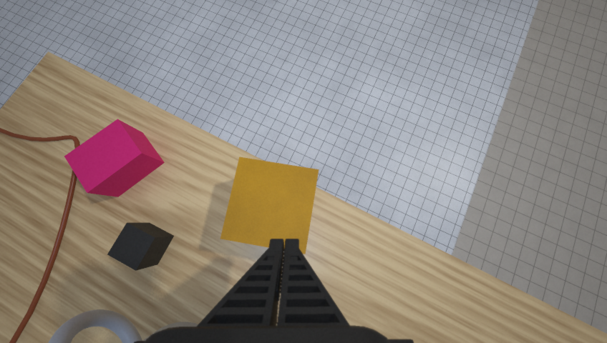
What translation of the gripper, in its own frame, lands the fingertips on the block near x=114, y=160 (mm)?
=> 141 mm to the left, 7 mm up, 84 mm forward.
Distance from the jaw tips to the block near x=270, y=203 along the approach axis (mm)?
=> 39 mm.
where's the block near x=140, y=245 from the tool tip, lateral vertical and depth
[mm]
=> 113 mm to the left, 46 mm down, 45 mm forward.
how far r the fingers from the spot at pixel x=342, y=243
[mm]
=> 96 mm.
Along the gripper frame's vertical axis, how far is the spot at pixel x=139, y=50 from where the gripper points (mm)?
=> 84 mm up.
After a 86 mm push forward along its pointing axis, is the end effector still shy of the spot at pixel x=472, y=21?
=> Yes.
